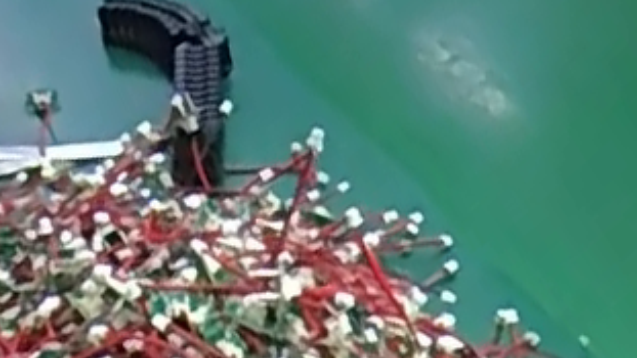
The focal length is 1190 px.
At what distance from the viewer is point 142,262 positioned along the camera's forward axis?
395mm

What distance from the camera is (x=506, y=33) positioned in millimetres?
1447

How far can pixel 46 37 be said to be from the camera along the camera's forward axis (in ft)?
2.266

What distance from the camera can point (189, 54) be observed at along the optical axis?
568 mm

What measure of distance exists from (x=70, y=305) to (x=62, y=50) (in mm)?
348

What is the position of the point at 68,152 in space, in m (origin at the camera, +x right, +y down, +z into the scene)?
(-0.112, -0.012, 0.526)

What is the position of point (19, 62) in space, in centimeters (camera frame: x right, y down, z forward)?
(-16.7, -6.6, 65.6)

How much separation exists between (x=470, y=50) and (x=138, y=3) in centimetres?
90.5

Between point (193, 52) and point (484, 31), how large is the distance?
0.936 metres

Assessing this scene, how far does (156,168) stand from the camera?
0.502 metres

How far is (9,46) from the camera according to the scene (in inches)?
26.40

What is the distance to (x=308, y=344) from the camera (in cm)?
35.6

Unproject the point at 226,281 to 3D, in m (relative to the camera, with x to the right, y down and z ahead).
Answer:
(-0.029, 0.032, 0.369)

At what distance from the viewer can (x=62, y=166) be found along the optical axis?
20.49 inches

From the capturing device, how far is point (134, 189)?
0.495m
